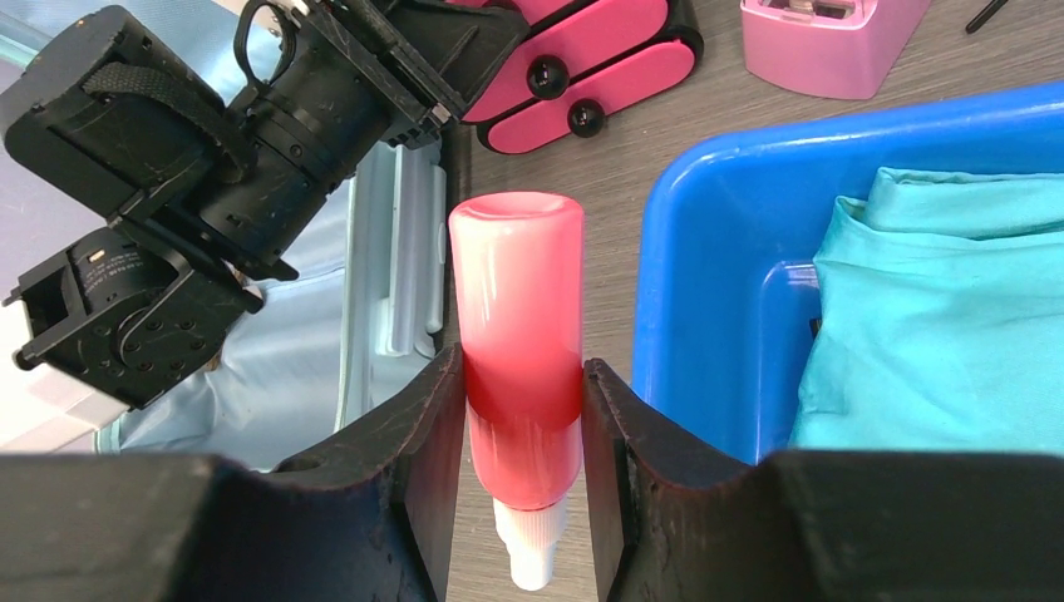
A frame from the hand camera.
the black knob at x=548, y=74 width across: 2.9 cm
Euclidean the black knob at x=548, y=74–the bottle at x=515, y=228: 29.9 cm
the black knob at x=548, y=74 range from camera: 37.8 cm
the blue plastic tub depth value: 29.0 cm
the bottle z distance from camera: 11.6 cm
